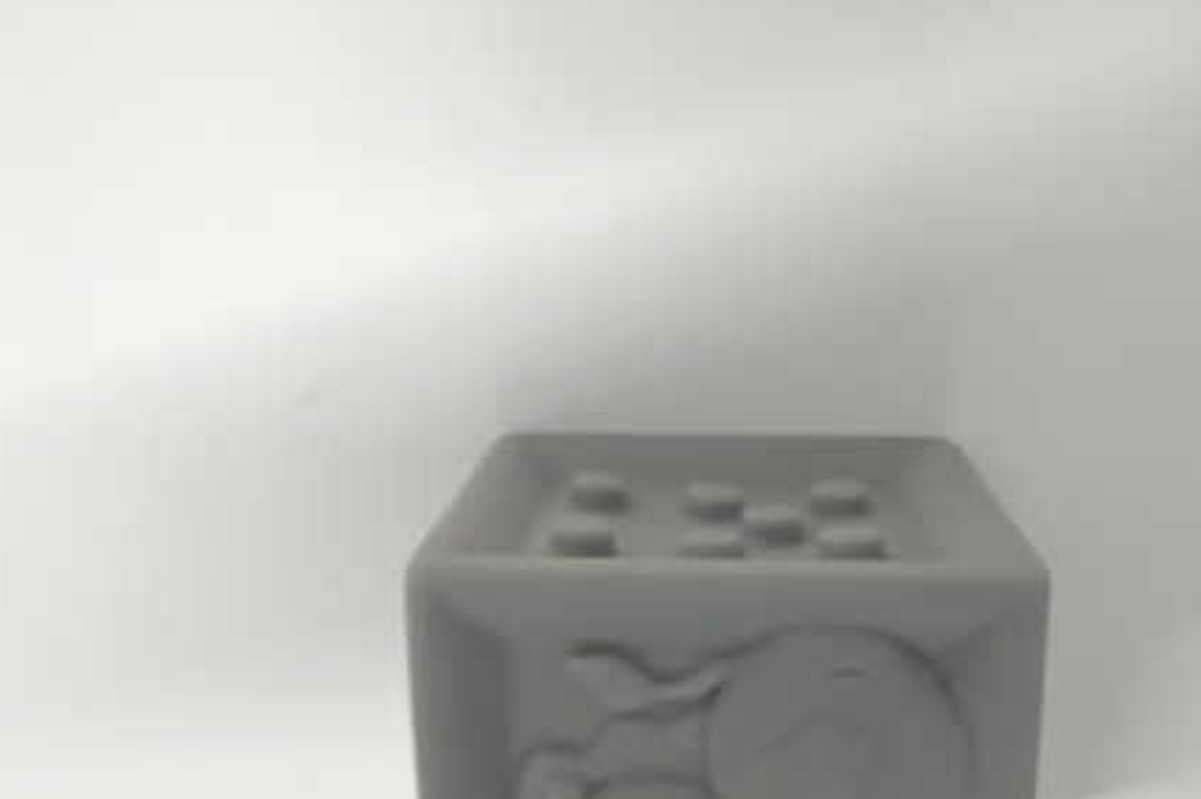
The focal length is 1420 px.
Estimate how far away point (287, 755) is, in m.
0.18
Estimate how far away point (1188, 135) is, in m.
0.16
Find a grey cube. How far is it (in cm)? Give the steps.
Position in the image: (728, 674)
Edge pixels: (419, 775), (1034, 775)
Apparent size = 1034 − 419 = 615 px
Actual size ≈ 5.4 cm
Depth = focal length × actual size / apparent size = 1420 × 5.4 / 615 = 12.5 cm
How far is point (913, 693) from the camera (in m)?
0.12
